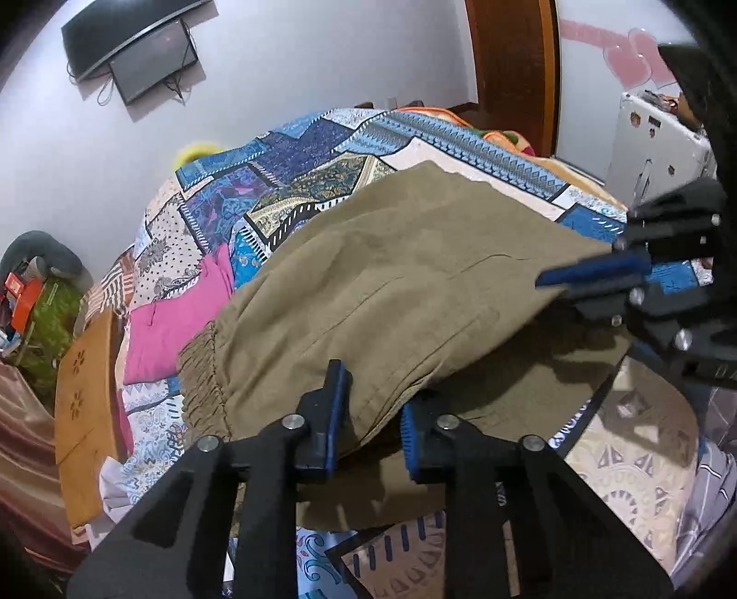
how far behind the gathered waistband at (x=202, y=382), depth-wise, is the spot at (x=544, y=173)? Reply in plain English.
The spot at (x=544, y=173) is more remote from the camera than the gathered waistband at (x=202, y=382) by 18.4 centimeters.
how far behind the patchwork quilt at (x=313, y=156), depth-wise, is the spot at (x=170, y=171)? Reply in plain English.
The spot at (x=170, y=171) is more remote from the camera than the patchwork quilt at (x=313, y=156) by 53.9 centimeters.
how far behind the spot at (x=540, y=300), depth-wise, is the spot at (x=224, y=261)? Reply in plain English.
The spot at (x=224, y=261) is more remote from the camera than the spot at (x=540, y=300) by 27.1 centimeters.
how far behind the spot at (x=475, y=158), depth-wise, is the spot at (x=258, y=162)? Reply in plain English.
The spot at (x=258, y=162) is more remote from the camera than the spot at (x=475, y=158) by 19.1 centimeters.
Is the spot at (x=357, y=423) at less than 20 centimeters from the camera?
Yes.
